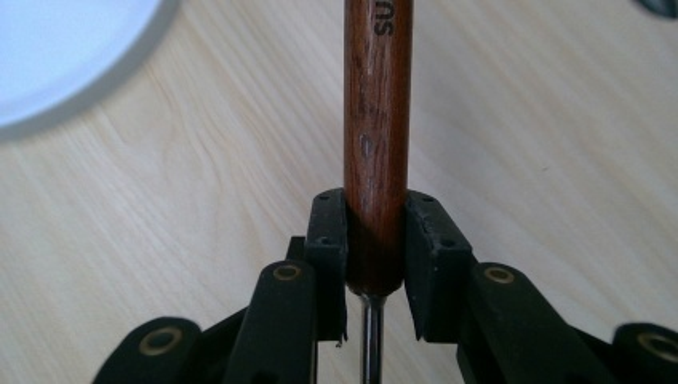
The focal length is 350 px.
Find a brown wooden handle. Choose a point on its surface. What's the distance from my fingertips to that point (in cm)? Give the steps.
Where the fingertips would meet: pixel (365, 218), depth ~ 11.2 cm
Brown wooden handle: pixel (378, 53), depth ~ 8.5 cm
Forward = object depth - fingertip depth = 8.5 - 11.2 = -2.7 cm
Right of the fingertips ~ 0.1 cm
Down from the fingertips ~ -4.2 cm
Total distance = sqrt(forward**2 + right**2 + down**2) = sqrt((-2.7)**2 + 0.1**2 + (-4.2)**2) = 5.0 cm
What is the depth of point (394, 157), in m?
0.089
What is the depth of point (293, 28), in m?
0.183
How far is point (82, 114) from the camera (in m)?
0.172
